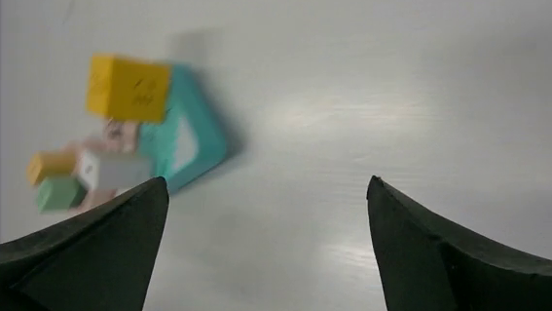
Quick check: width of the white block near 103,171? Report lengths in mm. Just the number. 34
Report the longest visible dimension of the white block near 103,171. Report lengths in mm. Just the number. 75
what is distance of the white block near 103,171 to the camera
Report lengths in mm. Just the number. 357
